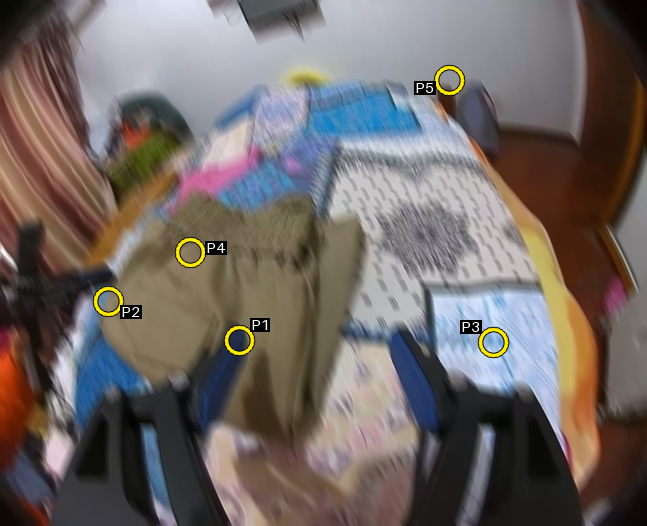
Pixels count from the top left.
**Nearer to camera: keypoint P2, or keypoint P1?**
keypoint P1

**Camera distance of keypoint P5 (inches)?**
41.0 in

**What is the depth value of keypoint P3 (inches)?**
6.1 in

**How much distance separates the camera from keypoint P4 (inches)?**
8.0 in

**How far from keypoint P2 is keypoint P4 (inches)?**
4.2 in

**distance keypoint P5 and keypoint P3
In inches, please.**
64.5 in

